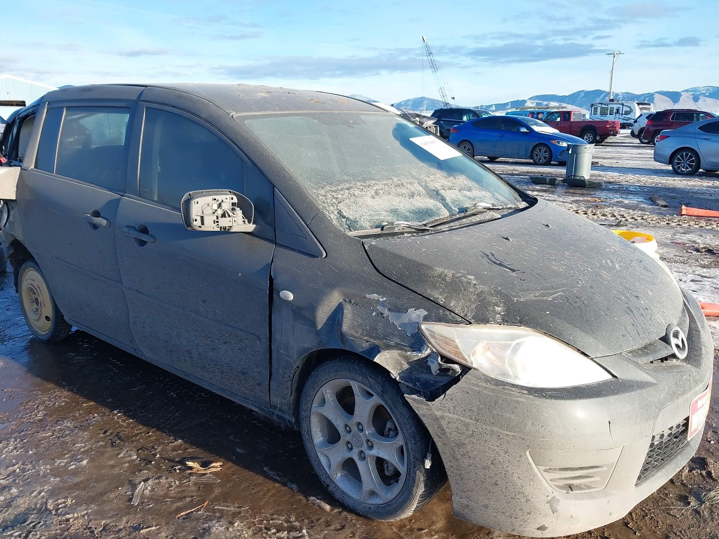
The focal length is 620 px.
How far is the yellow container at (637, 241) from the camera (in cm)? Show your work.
Edge pixels: (613, 230), (658, 259)
Actual size ≈ 35.4 cm
Apparent size = sqrt((658 - 613)^2 + (259 - 230)^2) = 54 px
Depth = focal length * actual size / apparent size = 620 * 35.4 / 54 = 406.4 cm
